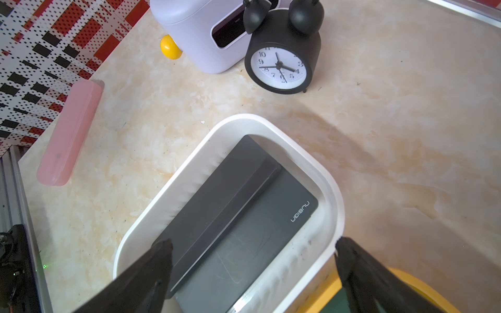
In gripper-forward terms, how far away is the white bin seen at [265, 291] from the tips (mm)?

54 mm

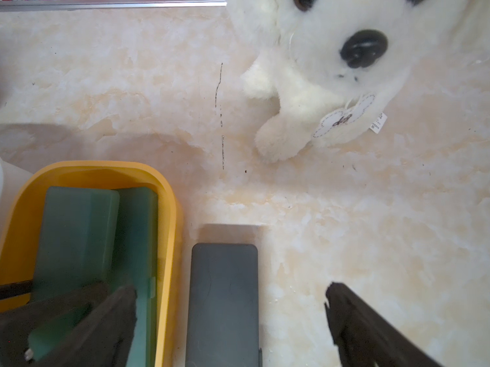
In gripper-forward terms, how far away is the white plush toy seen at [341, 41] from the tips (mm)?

62 mm

